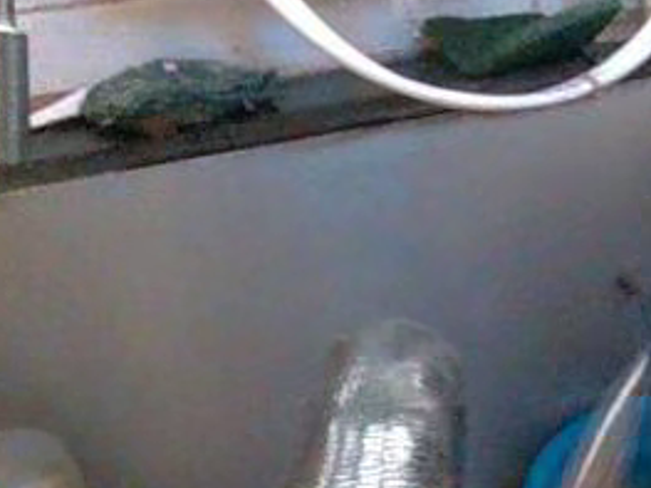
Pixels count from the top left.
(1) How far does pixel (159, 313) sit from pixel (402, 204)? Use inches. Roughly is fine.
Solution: about 4 in
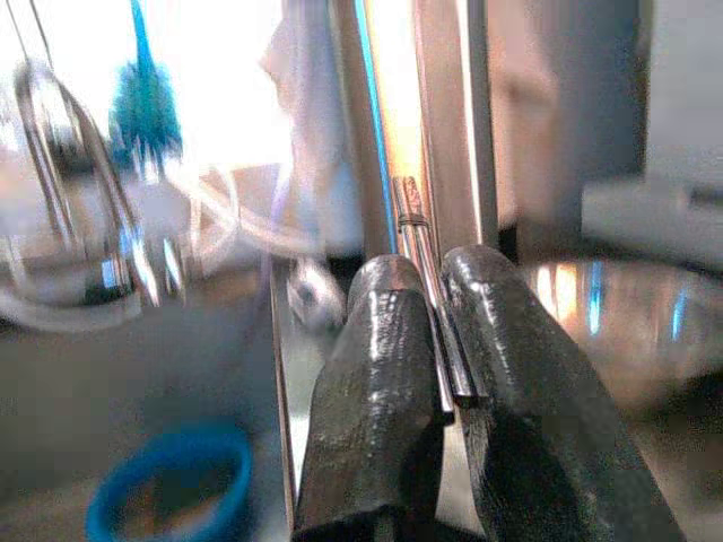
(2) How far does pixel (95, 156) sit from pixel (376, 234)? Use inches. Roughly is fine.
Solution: about 9 in
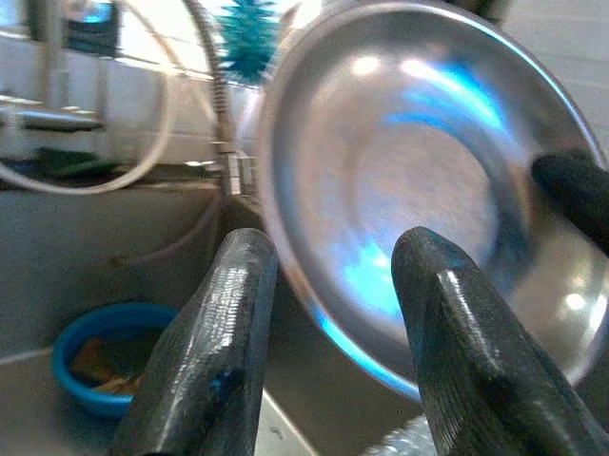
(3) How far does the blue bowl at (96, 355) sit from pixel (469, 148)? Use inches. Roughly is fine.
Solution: about 18 in
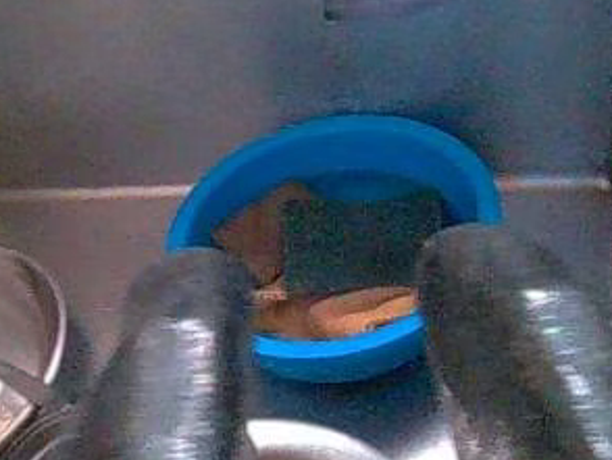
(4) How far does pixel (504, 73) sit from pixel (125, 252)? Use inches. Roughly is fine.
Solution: about 9 in
